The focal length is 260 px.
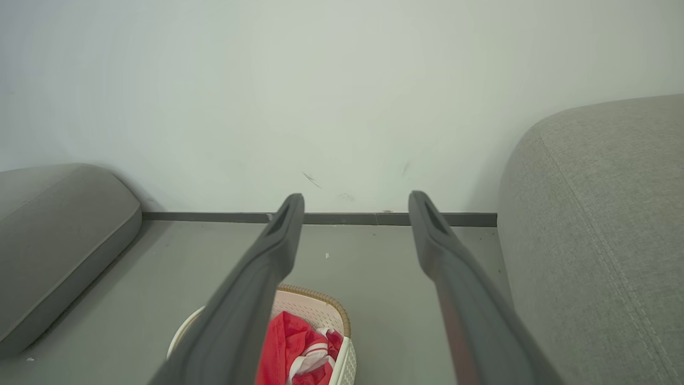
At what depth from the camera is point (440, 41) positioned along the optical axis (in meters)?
0.407

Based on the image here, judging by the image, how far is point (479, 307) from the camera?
0.065 m

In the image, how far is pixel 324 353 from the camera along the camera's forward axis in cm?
46.1

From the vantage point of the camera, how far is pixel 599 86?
1.253ft

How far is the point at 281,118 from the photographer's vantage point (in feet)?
1.940

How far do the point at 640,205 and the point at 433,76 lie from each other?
324mm

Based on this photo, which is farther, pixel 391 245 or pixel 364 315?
pixel 391 245

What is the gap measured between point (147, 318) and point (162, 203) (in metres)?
0.459

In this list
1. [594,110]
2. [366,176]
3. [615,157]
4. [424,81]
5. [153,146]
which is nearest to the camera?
[615,157]

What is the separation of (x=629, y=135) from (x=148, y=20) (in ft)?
2.593

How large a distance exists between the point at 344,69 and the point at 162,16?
38.0cm

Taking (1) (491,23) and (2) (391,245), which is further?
(2) (391,245)

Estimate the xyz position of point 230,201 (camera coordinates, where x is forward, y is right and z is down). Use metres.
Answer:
(0.867, -0.367, 0.039)

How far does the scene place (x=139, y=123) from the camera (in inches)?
28.86

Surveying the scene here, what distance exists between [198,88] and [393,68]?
440 mm

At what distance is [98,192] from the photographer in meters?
0.857

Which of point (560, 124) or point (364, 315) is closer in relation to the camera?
point (560, 124)

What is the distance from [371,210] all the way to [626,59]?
1.764ft

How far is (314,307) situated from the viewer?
472 millimetres

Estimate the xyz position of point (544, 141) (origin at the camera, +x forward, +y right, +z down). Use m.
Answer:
(0.339, 0.261, -0.061)

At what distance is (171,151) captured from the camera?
78.0cm

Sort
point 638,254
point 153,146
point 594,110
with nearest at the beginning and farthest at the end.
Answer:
point 638,254, point 594,110, point 153,146

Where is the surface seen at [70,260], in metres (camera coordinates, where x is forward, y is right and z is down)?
(0.756, -0.813, 0.212)
